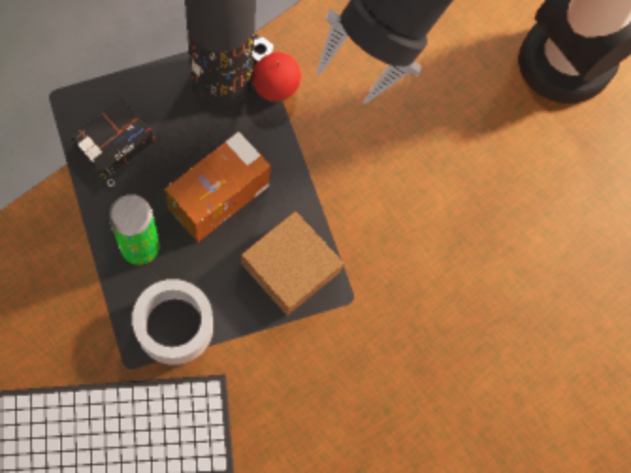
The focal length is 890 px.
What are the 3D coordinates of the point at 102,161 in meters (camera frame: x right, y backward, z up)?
(-0.295, -1.206, 0.104)

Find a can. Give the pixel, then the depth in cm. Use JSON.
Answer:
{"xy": [134, 228], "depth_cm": 106.8}

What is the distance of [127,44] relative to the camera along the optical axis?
212.6 cm

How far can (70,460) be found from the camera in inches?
42.71

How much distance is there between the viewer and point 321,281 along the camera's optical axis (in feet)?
3.83

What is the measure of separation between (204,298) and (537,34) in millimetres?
602

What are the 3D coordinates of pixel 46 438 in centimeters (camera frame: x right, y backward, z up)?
(-34.4, -109.3, -25.8)

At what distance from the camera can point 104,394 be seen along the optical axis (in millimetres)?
1118

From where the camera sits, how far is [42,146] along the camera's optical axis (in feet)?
6.63

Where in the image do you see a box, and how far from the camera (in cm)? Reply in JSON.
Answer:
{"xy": [217, 187], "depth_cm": 115.9}

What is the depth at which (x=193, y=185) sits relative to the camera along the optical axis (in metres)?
1.16

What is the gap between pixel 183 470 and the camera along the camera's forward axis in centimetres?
109.6

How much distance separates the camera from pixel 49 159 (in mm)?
2014
